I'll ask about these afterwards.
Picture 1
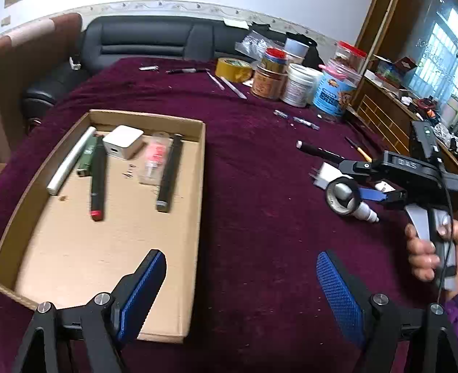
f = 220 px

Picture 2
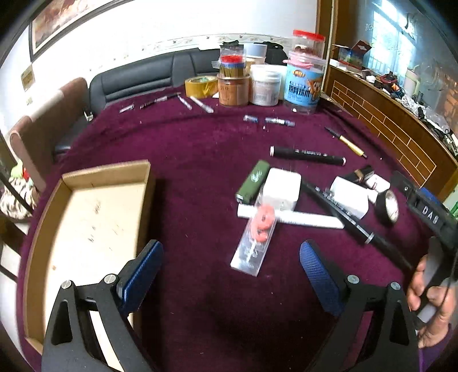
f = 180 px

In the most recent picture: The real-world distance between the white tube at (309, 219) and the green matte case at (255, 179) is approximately 0.090 m.
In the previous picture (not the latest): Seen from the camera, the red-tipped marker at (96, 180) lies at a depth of 0.237 m.
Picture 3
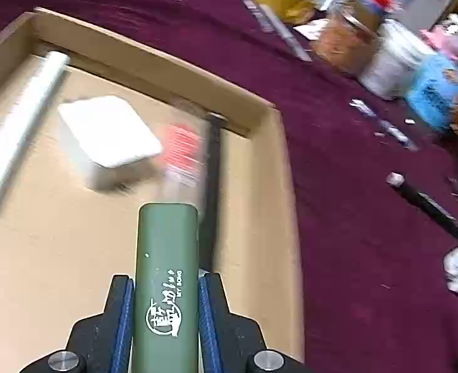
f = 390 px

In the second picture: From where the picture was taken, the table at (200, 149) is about 0.297 m away.
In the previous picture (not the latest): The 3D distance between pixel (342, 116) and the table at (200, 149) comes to 0.382 m.
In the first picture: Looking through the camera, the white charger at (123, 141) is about 0.282 m away.
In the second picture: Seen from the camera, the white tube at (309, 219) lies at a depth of 0.196 m.
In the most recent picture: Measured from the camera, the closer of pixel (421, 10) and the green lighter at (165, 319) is the green lighter at (165, 319).
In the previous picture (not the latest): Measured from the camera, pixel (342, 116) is 0.367 m away.
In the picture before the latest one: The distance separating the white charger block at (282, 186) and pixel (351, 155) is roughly 0.215 m.
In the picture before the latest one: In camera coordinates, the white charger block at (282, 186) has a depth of 0.212 m.
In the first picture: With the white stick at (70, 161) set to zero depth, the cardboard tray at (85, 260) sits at -0.069 m.
